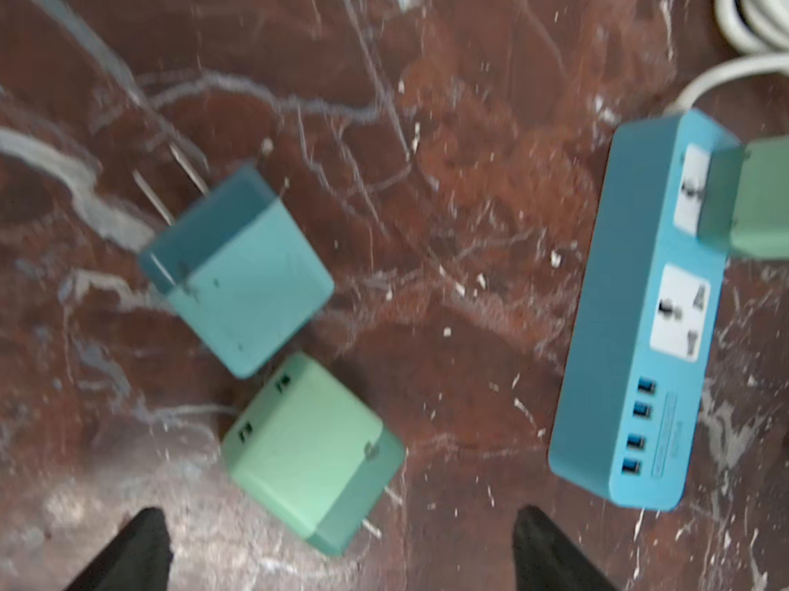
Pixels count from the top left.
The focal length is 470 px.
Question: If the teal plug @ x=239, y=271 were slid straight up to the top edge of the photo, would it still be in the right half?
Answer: no

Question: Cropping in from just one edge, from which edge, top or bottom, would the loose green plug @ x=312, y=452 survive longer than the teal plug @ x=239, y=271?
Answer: top

